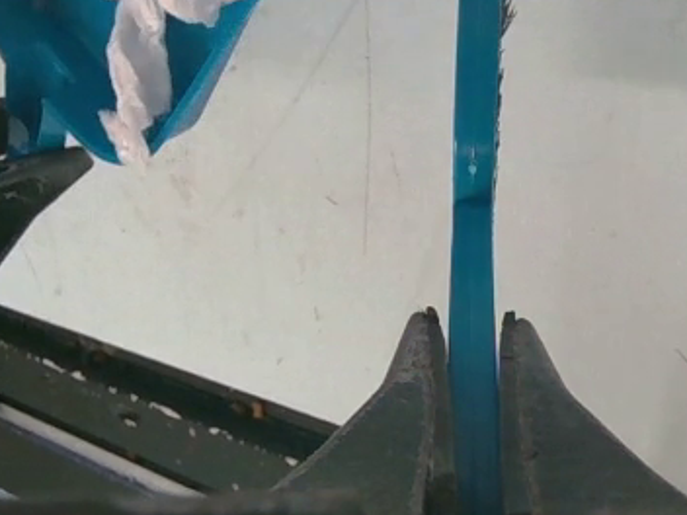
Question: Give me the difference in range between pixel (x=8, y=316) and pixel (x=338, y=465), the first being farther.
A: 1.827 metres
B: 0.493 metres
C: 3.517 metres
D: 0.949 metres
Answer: B

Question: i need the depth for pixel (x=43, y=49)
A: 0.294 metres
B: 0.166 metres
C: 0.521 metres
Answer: A

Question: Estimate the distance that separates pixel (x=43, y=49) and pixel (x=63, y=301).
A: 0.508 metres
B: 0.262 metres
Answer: B

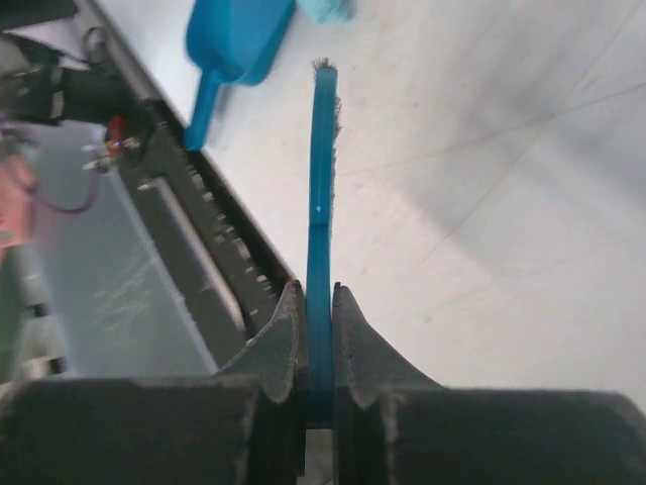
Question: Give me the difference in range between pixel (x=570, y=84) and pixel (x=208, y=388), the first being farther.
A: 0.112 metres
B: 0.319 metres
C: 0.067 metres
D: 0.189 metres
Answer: D

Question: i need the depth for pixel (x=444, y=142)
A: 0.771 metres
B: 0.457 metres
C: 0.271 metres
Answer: C

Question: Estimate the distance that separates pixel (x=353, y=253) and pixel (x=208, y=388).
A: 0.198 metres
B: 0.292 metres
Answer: B

